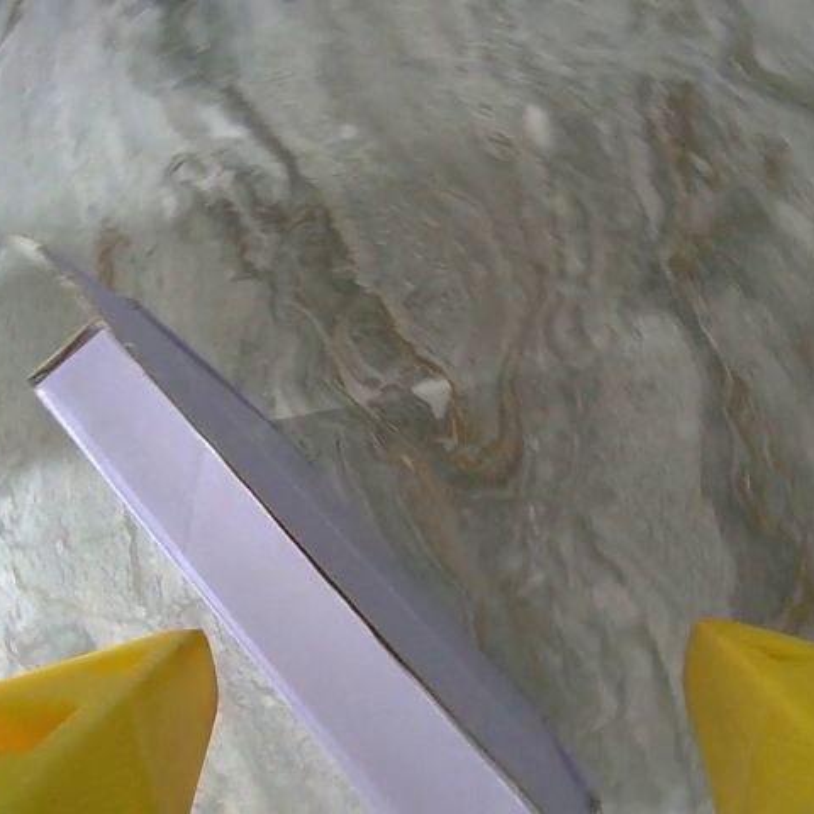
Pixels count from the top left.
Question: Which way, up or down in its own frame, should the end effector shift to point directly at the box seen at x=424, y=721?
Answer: down

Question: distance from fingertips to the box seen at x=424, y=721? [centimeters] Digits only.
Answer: 8.2

